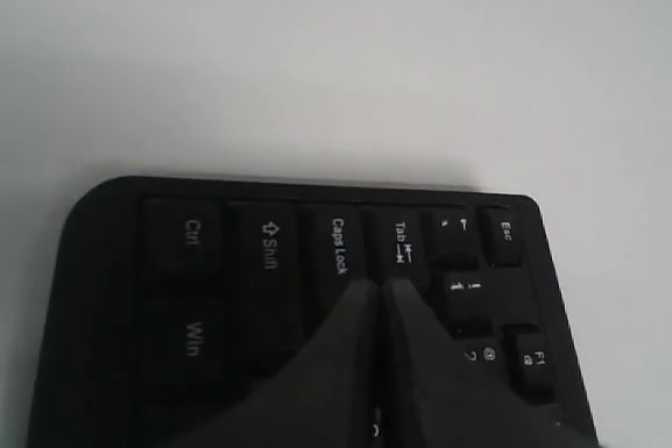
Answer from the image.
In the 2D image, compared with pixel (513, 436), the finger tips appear higher.
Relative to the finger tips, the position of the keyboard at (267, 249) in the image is higher.
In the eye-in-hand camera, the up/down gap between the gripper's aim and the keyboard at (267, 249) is 0.010 m up.
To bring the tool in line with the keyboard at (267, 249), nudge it left.
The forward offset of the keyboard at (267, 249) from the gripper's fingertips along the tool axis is 0.028 m.
